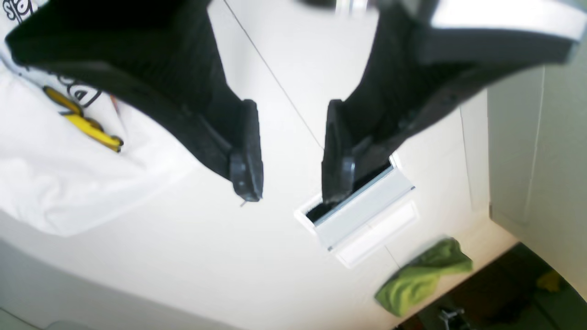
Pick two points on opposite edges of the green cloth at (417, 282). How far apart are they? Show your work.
True span ≈ 28.2 cm
Edges: (384, 307), (461, 250)
Span in pixels = √((461 − 384)² + (307 − 250)²) = 96 px
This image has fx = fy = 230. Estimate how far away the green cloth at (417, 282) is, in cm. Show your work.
Depth = focal length × true span / span in pixels = 230 × 28.2 / 96 = 67.6 cm
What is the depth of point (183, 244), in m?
0.39
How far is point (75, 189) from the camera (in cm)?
28.8
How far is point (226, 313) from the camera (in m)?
0.53
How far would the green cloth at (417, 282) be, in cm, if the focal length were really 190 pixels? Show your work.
Depth = focal length × true span / span in pixels = 190 × 28.2 / 96 = 55.8 cm
